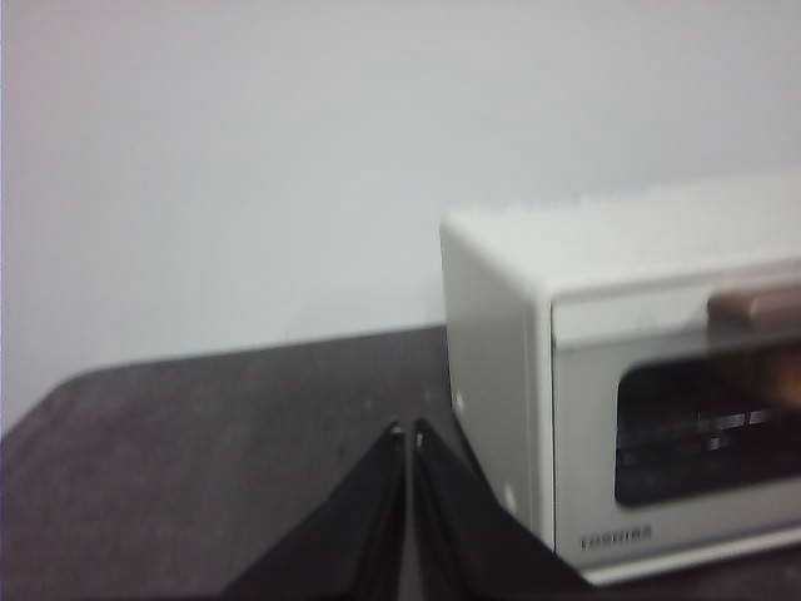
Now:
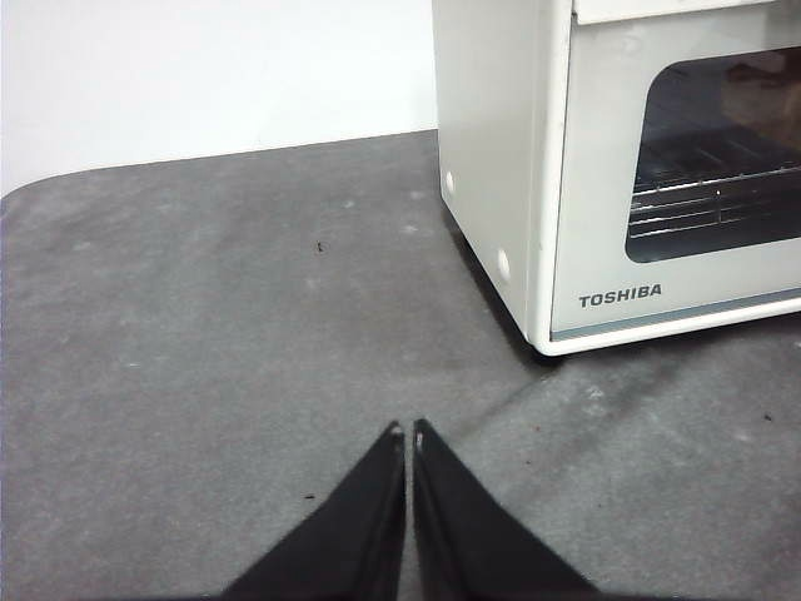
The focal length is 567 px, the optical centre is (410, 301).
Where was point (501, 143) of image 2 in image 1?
[504, 400]
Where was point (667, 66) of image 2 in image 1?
[633, 368]
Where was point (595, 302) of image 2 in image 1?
[593, 543]
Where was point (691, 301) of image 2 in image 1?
[678, 541]
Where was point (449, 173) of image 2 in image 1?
[459, 394]
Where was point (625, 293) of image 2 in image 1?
[619, 535]
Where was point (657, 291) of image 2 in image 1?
[648, 532]
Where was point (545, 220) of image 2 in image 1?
[544, 479]
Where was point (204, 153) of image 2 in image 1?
[235, 347]
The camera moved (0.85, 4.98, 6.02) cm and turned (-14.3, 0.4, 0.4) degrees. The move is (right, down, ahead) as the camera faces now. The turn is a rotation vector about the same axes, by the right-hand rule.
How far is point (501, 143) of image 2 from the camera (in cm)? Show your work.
In image 1: (504, 400)
Lens distortion: small
With the camera's turn undone = (504, 400) rotated by (14.3, -0.4, -0.4) degrees = (499, 257)
Disparity in y = 257 - 143 = 114 px
Pixels from centre = 257 - 301 = -44 px
Depth = (focal length × move down - pixels from centre × move ahead) / disparity = (567 × 4.98 - (-44) × 6.02) / 114 = (2823.66 - (-264.88)) / 114 = 3088.54 / 114 = 27.1 cm
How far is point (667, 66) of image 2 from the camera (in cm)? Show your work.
In image 1: (633, 368)
Lens distortion: small
With the camera's turn undone = (633, 368) rotated by (14.3, -0.4, -0.4) degrees = (629, 224)
Disparity in y = 224 - 66 = 158 px
Pixels from centre = 224 - 301 = -77 px
Depth = (focal length × move down - pixels from centre × move ahead) / disparity = (567 × 4.98 - (-77) × 6.02) / 158 = (2823.66 - (-463.54)) / 158 = 3287.2 / 158 = 20.8 cm
